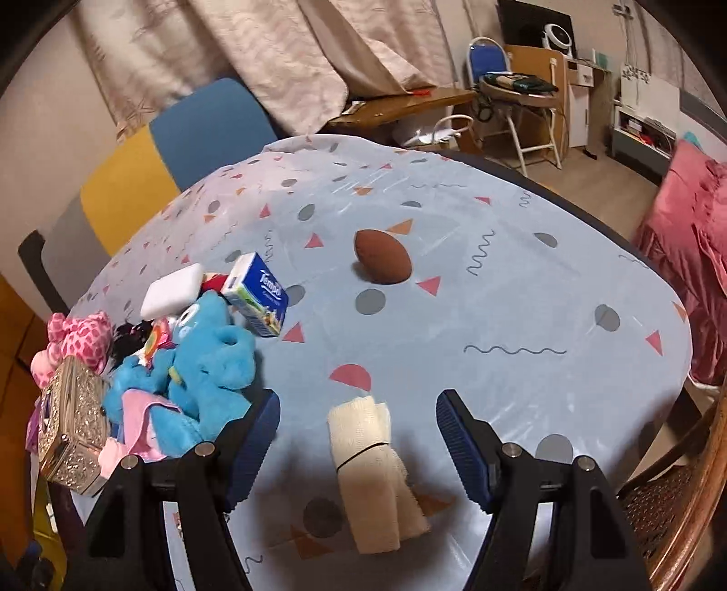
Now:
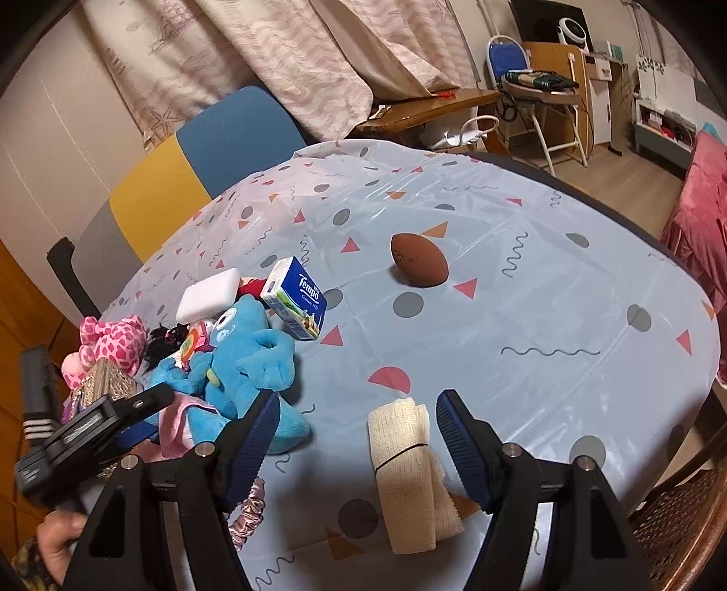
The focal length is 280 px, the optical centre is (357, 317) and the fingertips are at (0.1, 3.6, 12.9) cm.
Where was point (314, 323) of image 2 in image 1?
[275, 320]
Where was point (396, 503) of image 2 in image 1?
[359, 502]
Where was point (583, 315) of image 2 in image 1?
[549, 314]
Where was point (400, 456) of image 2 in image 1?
[361, 454]
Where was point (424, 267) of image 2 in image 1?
[387, 263]
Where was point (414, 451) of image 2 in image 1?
[374, 449]
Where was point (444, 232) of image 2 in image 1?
[408, 229]
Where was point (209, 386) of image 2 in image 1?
[172, 384]
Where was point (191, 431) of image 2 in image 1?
[154, 430]
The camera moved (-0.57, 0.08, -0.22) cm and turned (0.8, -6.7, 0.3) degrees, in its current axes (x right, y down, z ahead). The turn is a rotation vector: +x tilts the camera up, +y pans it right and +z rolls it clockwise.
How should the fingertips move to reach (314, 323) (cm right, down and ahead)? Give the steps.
Same point in image 1: (275, 320)
Lens distortion: small
Corrected for the turn = (275, 320) rotated by (-0.8, 6.7, -0.3) degrees = (310, 324)
Parallax in x = 310 − 314 = -4 px, too small to triangulate
Estimated depth ≈ 28.6 cm
Right of the camera = (x − centre x) × depth ÷ focal length = (314 − 357) × 28.6 ÷ 280 = -4.4 cm
Down from the camera = (y − centre y) × depth ÷ focal length = (323 − 317) × 28.6 ÷ 280 = 0.6 cm
From the fingertips = (right, down, depth) − fingertips = (-4.4, 0.6, 28.6) − (0.1, 3.6, 12.9) = (-4.5, -3.0, 15.7) cm
Between the fingers? no
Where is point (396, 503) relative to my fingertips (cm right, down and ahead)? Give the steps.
Same point in image 1: (359, 502)
Lens distortion: too large to triangulate
Estimated depth ≈ 13.7 cm
Right of the camera ≈ 2.3 cm
Down from the camera ≈ 10.9 cm
From the fingertips = (right, down, depth) − fingertips = (2.3, 10.9, 13.7) − (0.1, 3.6, 12.9) = (2.2, 7.3, 0.8) cm
Between the fingers? no
